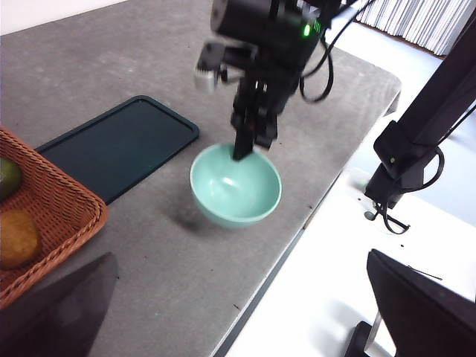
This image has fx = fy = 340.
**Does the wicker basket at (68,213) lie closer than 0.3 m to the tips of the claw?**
nope

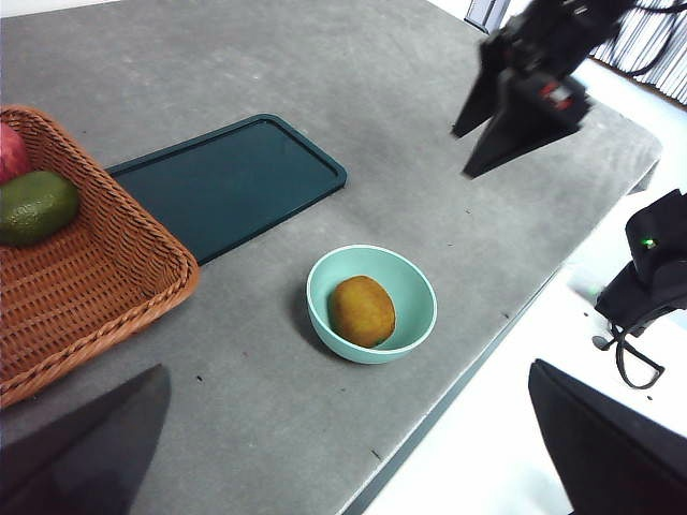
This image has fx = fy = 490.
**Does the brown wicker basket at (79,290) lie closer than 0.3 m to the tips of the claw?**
nope

